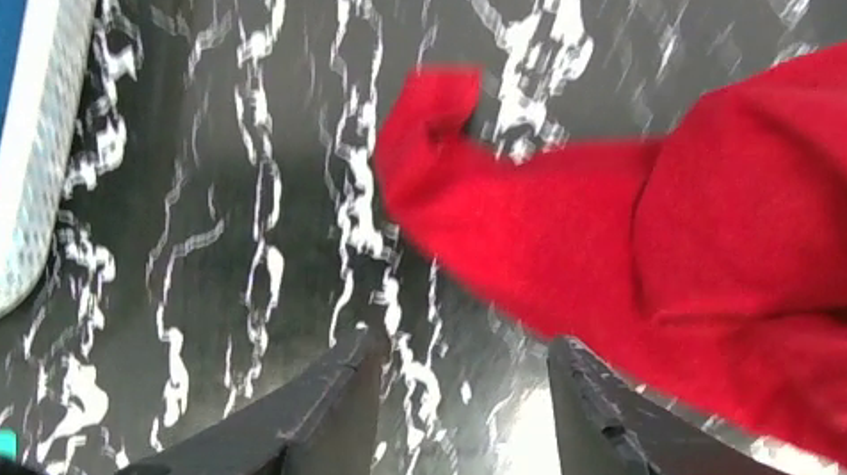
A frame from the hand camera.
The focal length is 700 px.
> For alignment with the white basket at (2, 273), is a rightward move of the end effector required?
No.
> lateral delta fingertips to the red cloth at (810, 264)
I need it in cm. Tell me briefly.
Estimate: 17.4 cm right.
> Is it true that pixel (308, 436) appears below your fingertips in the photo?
Yes.
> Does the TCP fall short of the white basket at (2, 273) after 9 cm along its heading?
Yes.
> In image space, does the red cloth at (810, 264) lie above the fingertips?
Yes.
